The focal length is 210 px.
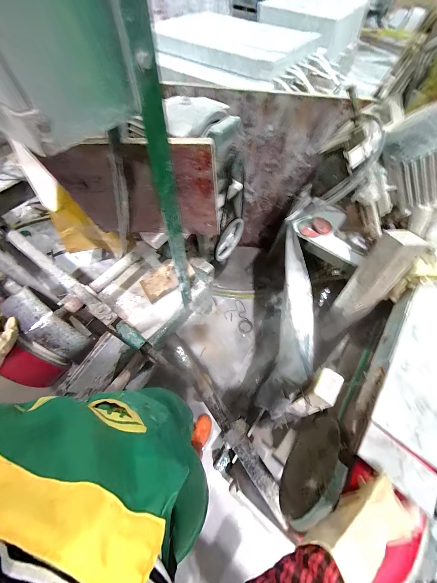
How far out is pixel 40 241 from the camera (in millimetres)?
1565

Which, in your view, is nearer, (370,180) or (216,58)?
(370,180)

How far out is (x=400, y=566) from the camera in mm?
390

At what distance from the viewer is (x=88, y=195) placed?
56.4cm

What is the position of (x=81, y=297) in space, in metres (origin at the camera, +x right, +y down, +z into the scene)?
(-0.449, 0.021, 0.694)

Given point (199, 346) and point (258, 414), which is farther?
point (199, 346)

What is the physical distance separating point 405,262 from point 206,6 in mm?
2184

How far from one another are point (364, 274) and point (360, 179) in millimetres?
301

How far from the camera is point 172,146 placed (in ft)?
1.392

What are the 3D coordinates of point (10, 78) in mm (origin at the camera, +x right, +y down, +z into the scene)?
(-220, -225, 224)

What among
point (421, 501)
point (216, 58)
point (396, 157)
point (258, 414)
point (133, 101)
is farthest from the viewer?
point (216, 58)

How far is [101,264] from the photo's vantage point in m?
1.490

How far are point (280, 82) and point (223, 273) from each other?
114.5cm

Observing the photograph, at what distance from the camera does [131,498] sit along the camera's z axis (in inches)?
7.38

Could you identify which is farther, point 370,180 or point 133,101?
point 370,180

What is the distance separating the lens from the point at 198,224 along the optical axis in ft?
2.116

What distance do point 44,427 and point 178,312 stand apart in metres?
0.742

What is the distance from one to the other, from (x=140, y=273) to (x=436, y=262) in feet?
3.446

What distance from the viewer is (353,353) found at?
2.860 feet

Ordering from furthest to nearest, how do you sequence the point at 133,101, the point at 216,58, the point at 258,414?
the point at 216,58 > the point at 258,414 > the point at 133,101

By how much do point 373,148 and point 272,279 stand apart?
926 millimetres

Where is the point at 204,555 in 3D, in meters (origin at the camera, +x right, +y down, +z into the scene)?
(-0.055, 1.071, 0.859)

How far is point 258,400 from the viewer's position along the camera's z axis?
36.98 inches
